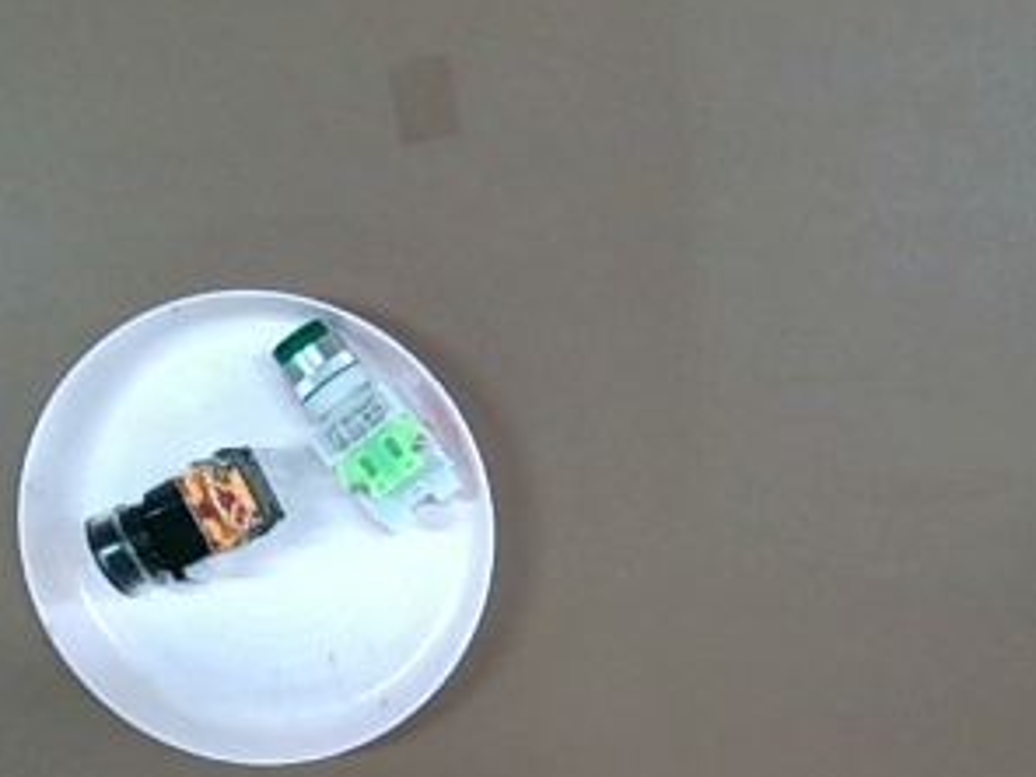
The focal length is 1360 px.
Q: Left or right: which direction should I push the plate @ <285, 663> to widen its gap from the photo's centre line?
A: Left.
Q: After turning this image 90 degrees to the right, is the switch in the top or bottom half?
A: Top.
